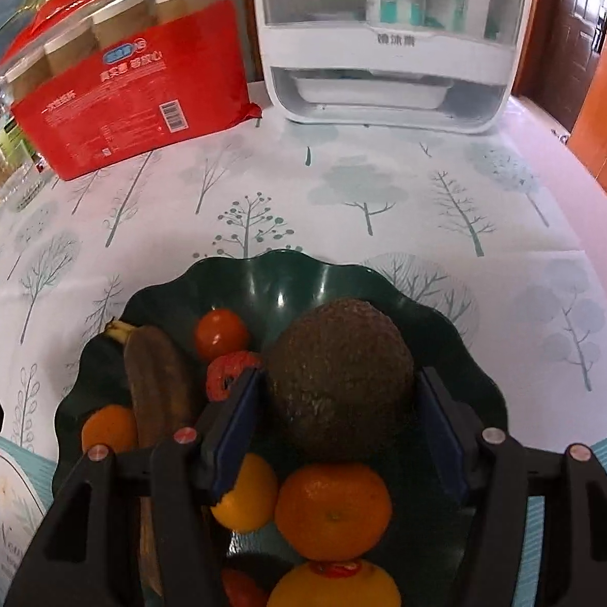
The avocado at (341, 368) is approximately 2.1 inches in width.
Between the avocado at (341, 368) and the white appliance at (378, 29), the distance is 10.0 inches.
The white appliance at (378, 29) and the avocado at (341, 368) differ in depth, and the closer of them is the avocado.
